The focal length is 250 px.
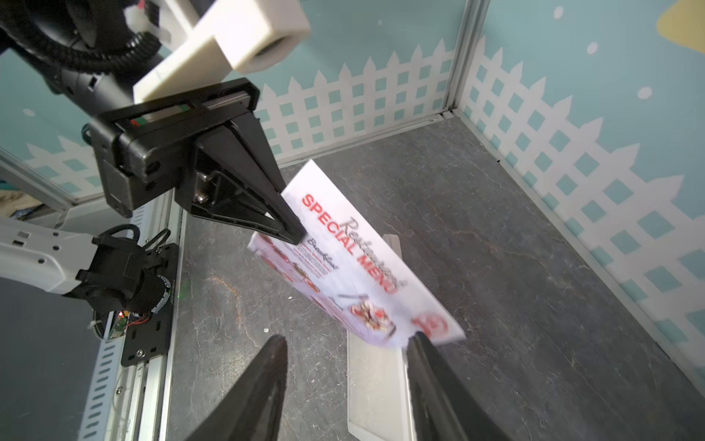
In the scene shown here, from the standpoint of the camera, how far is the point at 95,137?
0.116 metres

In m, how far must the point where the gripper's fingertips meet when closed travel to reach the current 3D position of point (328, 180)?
0.089

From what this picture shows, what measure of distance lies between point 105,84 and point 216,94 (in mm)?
59

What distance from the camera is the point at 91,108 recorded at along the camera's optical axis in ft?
0.495

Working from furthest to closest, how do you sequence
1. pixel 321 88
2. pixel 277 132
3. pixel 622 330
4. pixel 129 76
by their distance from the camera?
pixel 277 132, pixel 321 88, pixel 622 330, pixel 129 76

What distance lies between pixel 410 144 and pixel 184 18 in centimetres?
56.7

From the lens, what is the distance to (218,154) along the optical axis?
13.8cm

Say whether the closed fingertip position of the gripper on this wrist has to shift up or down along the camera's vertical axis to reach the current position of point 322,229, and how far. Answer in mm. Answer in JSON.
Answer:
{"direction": "up", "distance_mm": 41}

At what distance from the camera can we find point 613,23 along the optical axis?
0.348 metres

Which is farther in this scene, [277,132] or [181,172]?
[277,132]

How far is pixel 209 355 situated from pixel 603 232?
0.695 metres

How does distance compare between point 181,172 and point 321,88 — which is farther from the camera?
point 321,88

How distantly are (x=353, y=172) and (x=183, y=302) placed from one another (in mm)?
416

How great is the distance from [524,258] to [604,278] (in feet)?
0.440

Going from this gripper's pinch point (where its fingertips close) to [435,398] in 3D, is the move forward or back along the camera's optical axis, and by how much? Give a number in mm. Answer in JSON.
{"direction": "back", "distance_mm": 32}

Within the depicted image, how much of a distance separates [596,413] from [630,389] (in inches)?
2.40

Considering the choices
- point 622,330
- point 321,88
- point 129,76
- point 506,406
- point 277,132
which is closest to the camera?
point 129,76

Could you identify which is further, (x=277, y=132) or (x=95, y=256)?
(x=277, y=132)

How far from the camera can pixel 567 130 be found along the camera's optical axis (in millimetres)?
442

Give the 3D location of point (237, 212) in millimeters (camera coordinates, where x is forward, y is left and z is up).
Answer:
(173, 77, 1)

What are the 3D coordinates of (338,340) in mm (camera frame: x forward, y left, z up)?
(396, 13, -189)

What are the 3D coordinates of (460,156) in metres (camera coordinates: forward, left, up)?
(0.580, -0.268, 0.127)

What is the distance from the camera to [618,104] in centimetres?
36.6

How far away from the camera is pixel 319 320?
1.357ft

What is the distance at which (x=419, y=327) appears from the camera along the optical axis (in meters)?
0.172

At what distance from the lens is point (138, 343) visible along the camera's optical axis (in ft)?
1.335

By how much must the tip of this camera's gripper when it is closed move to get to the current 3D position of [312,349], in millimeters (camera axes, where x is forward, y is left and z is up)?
(296, 55, -150)
